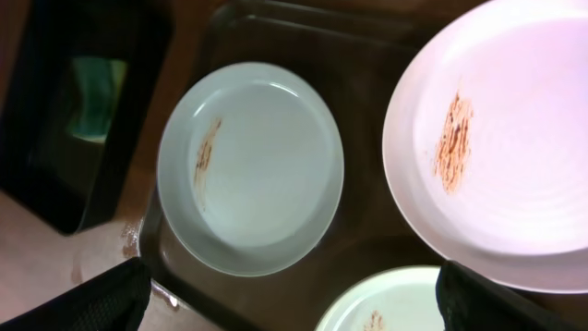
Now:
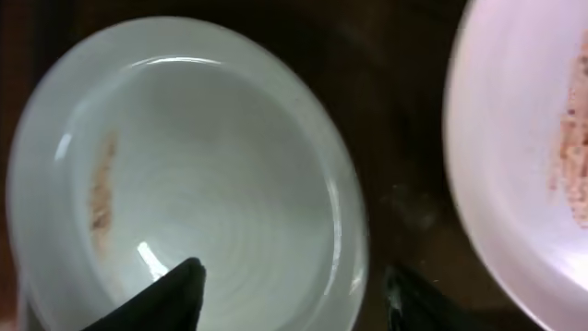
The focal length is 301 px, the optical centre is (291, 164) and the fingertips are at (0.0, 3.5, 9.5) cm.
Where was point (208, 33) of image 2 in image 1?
[287, 75]
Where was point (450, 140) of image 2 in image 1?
[383, 136]
